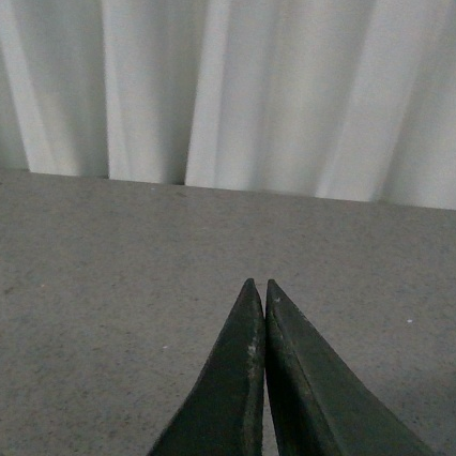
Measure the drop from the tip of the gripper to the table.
~26.9 centimetres
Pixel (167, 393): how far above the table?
~0.0 centimetres
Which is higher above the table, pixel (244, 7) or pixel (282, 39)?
pixel (244, 7)
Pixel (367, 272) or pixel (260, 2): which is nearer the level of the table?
pixel (367, 272)
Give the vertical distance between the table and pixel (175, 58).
~19.4 centimetres
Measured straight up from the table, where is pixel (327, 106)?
~14.3 centimetres
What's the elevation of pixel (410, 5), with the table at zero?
~28.0 centimetres
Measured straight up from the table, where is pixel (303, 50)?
~21.7 centimetres
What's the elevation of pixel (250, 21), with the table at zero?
~25.2 centimetres
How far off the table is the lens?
~34.2 centimetres
